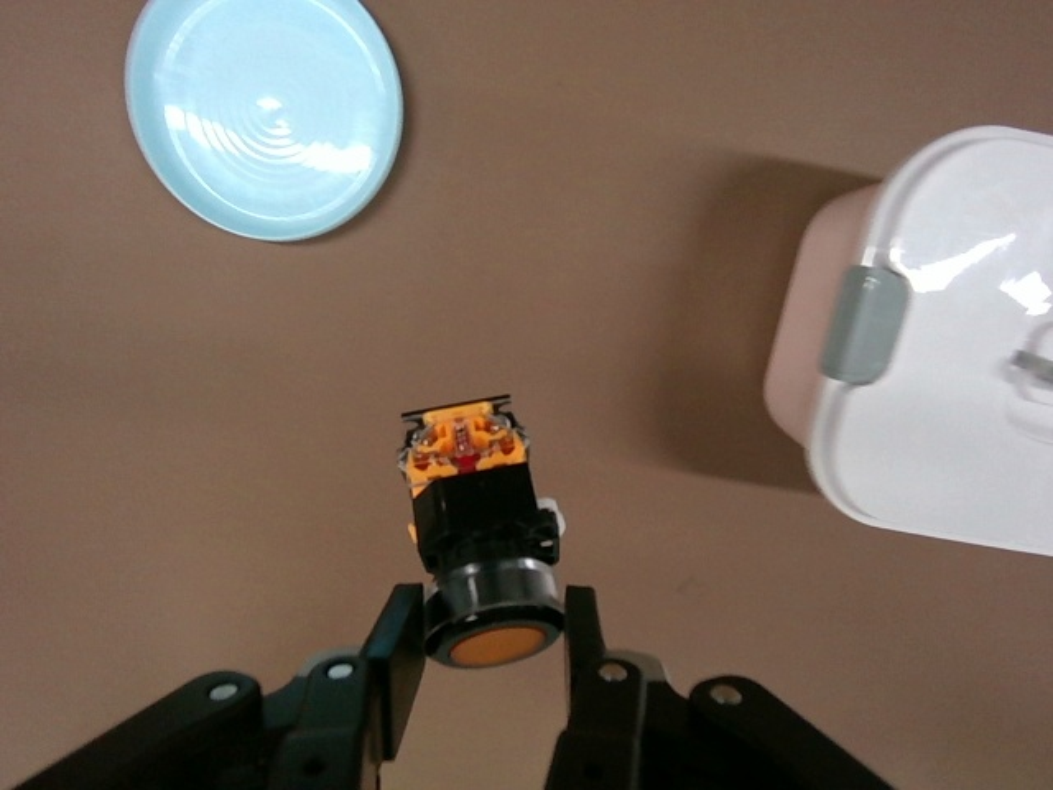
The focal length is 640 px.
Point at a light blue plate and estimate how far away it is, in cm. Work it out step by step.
Location: (265, 102)
Endpoints: (132, 120), (400, 120)
Size in pixels = 400 - 132 = 268 px
True size ≈ 18.4 cm
Distance from the camera = focal length · true size / size in pixels = 640 · 18.4 / 268 = 43.9 cm
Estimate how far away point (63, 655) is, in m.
0.55
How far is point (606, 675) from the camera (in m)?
0.12
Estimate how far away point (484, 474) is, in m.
0.15
